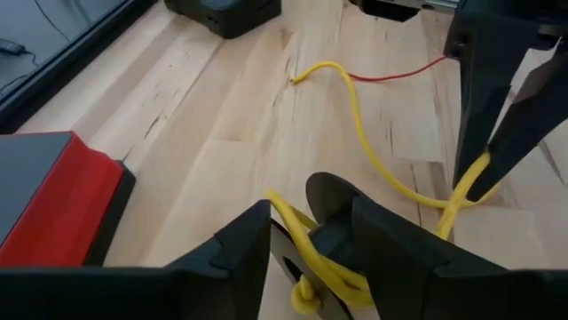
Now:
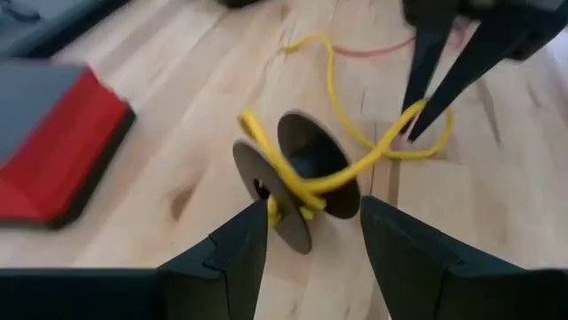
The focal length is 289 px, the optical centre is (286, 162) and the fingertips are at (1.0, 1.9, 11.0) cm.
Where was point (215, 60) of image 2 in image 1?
[217, 100]
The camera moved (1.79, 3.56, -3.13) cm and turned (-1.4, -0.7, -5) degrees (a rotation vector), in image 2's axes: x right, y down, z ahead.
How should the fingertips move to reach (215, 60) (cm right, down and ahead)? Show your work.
In image 1: (217, 100)
Lens distortion: small
Without the rotation = (217, 100) rotated by (1.4, 0.7, 5) degrees = (226, 87)
Shift in y = 87 - 60 = 27 px
Pixels from centre = 87 - 162 = -75 px
Depth = (focal length * move down - pixels from centre * move ahead) / shift = (289 * 3.56 - (-75) * (-3.13)) / 27 = (1028.84 - 234.75) / 27 = 794.09 / 27 = 29.4 cm
Right of the camera = (x - centre x) * depth / focal length = (215 - 286) * 29.4 / 289 = -7.2 cm
Down from the camera = (y - centre y) * depth / focal length = (60 - 162) * 29.4 / 289 = -10.4 cm
Offset = (right, down, depth) - fingertips = (-7.2, -10.4, 29.4) - (1.0, 1.9, 11.0) = (-8.2, -12.3, 18.4) cm
Is that point where the fingertips would close? no
